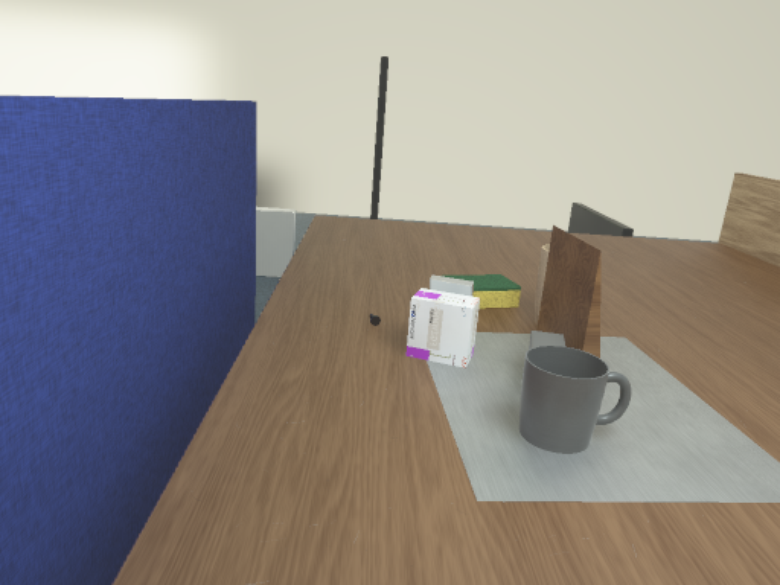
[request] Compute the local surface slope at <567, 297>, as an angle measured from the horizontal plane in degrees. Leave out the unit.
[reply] 90
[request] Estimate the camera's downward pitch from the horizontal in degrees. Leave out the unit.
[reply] 17
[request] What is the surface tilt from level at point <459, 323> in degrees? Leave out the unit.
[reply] 90
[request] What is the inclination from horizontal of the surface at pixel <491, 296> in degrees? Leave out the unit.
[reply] 89
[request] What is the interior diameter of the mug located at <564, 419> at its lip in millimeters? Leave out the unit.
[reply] 72
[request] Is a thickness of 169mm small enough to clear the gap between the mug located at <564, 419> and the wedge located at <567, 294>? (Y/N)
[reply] N
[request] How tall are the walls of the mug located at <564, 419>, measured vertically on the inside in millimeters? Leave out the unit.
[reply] 71
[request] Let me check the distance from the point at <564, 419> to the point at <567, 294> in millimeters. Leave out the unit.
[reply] 226
